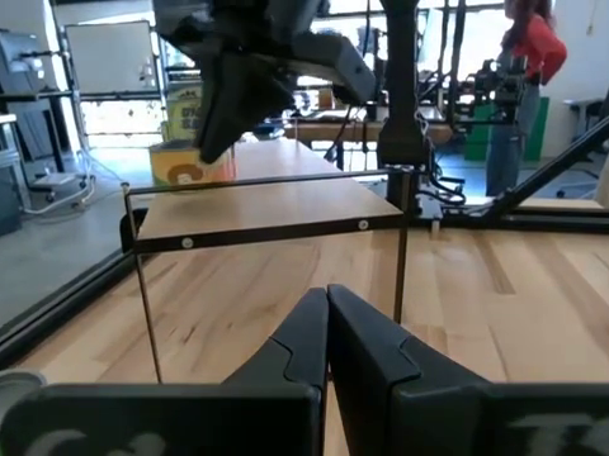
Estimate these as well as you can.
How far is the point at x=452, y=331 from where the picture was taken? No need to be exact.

Roughly 422 mm.

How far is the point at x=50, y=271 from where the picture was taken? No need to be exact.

Roughly 2470 mm.

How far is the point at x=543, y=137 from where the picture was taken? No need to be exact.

Roughly 3811 mm.

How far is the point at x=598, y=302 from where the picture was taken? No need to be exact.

Roughly 470 mm.

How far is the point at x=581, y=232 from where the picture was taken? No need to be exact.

Roughly 658 mm.

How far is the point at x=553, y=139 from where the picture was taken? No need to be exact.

Roughly 3788 mm.

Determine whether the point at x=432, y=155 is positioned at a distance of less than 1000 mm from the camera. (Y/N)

Y.

